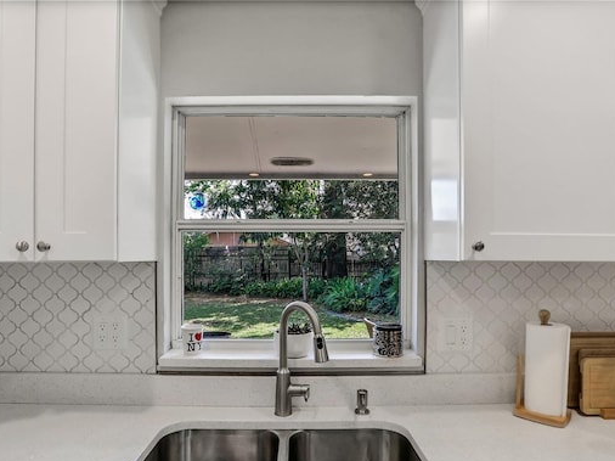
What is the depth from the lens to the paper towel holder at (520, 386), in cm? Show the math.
Edge pixels: (516, 363), (569, 423)
Physical size across the line of sight ~ 27.3 cm
Size in pixels = sqrt((569 - 516)**2 + (423 - 363)**2) = 80 px
Focal length ~ 410 px
Distance = focal length * physical size / size in pixels = 410 * 27.3 / 80 = 139.9 cm
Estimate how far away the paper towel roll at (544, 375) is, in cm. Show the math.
Edge pixels: (551, 322), (547, 415)
Physical size across the line of sight ~ 31.1 cm
Size in pixels = sqrt((551 - 547)**2 + (415 - 322)**2) = 93 px
Distance = focal length * physical size / size in pixels = 410 * 31.1 / 93 = 137.1 cm
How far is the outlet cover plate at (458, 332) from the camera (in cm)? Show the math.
Edge pixels: (456, 317), (456, 351)
Physical size across the line of sight ~ 12.7 cm
Size in pixels = 351 - 317 = 34 px
Distance = focal length * physical size / size in pixels = 410 * 12.7 / 34 = 153.1 cm
